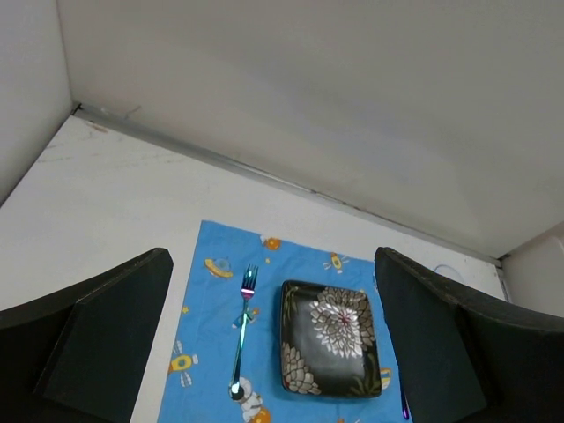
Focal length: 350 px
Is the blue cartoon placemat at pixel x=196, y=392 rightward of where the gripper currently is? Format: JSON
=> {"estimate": false}
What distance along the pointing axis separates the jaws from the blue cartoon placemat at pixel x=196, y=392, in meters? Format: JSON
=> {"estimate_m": 0.033}
